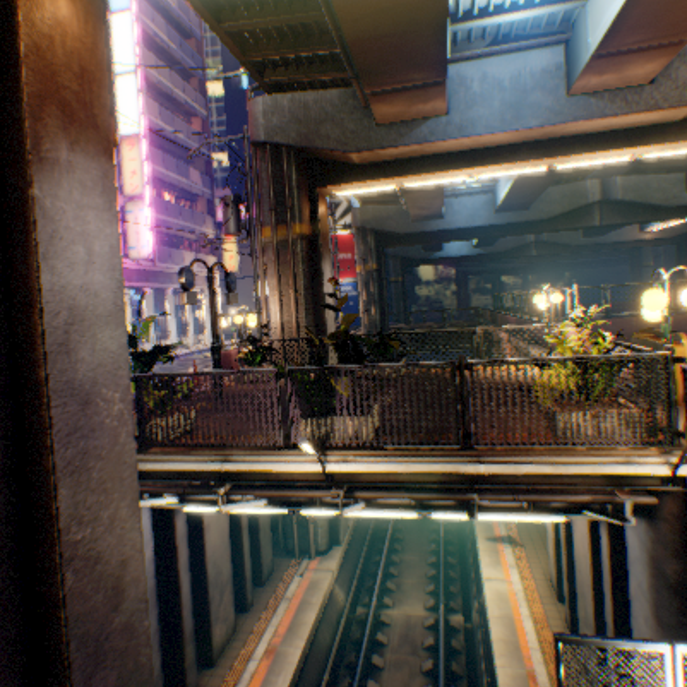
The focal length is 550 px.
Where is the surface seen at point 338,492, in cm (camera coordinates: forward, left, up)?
(790, 11, -210)

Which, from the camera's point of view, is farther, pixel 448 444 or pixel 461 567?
pixel 461 567

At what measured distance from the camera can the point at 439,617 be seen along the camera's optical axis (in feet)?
54.5

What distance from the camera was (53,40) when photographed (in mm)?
5531

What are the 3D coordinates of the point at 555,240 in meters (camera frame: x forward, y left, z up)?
(61.74, -22.85, 11.34)

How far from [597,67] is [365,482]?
12.4m

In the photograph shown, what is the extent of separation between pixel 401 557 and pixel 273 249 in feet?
40.8

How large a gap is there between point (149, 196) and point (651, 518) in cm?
3183

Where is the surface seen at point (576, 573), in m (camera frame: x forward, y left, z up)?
(12.90, -5.07, -5.04)

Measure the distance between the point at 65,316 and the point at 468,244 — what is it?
200 ft

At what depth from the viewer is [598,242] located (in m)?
61.0

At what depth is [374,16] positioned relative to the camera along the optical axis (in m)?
10.5

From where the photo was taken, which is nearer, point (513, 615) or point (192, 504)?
point (192, 504)

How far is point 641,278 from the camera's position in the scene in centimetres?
7520

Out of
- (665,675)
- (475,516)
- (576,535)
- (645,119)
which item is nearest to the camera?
(665,675)

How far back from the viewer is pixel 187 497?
35.3ft

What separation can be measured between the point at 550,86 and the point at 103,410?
607 inches

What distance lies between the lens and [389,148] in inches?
663

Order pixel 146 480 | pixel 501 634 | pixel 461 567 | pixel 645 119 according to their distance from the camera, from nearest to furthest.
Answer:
pixel 146 480 → pixel 501 634 → pixel 645 119 → pixel 461 567

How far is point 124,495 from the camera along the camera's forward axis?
21.5ft

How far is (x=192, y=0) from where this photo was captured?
38.3 ft

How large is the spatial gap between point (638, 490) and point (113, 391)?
7066mm
